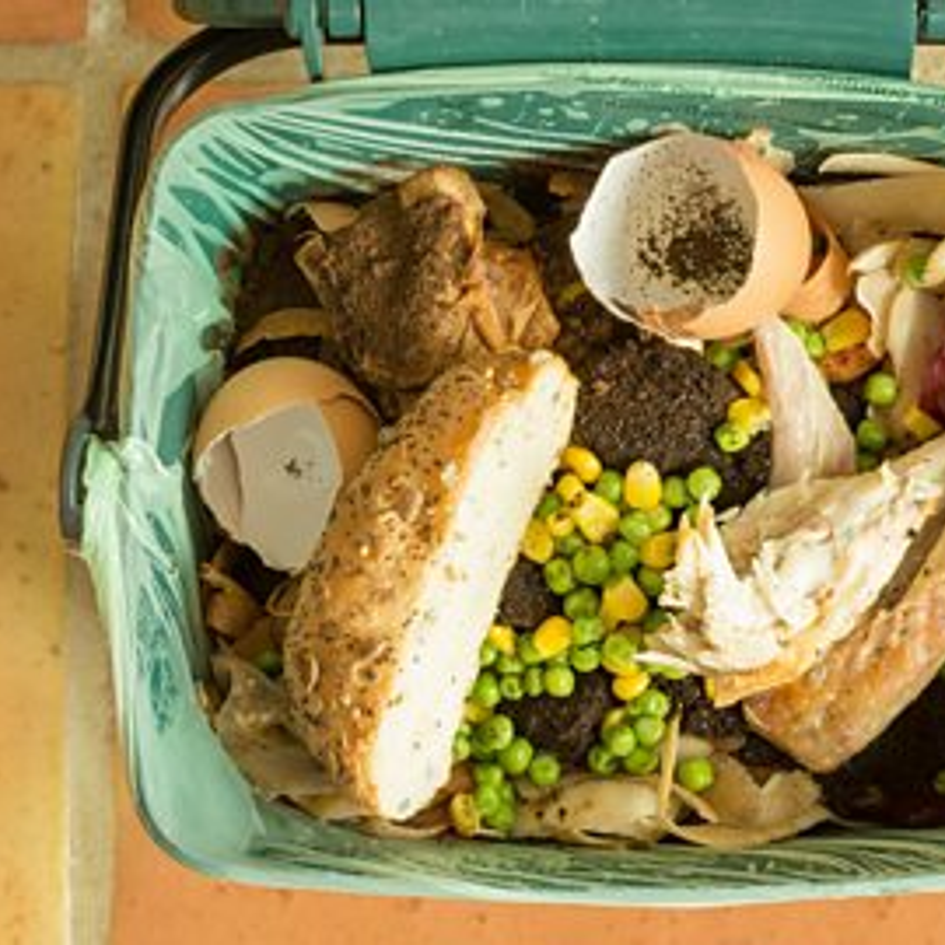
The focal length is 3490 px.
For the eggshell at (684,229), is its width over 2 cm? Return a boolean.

True

